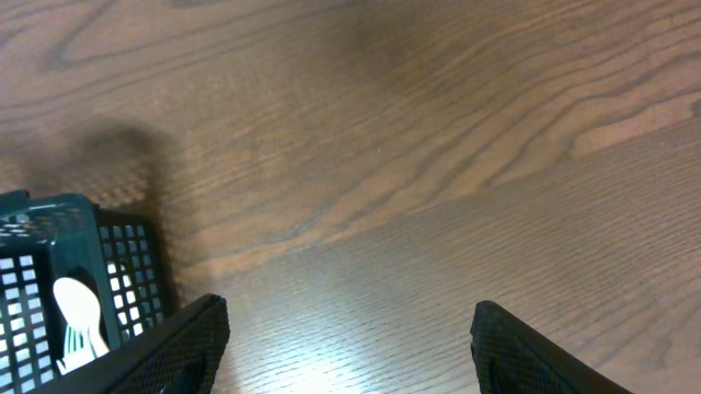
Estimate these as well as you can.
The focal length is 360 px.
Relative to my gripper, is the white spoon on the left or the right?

Left

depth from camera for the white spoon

12.0 in

